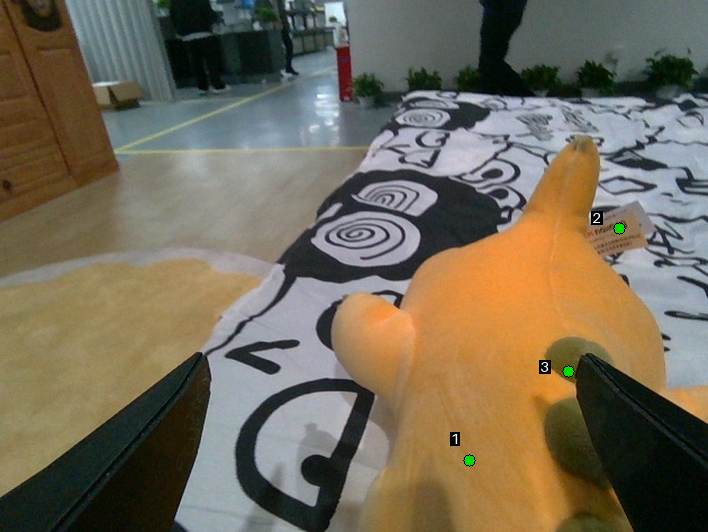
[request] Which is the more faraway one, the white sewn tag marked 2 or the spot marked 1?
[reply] the white sewn tag marked 2
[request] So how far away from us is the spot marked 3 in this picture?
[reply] 133 millimetres
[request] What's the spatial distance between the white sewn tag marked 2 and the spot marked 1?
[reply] 170 millimetres
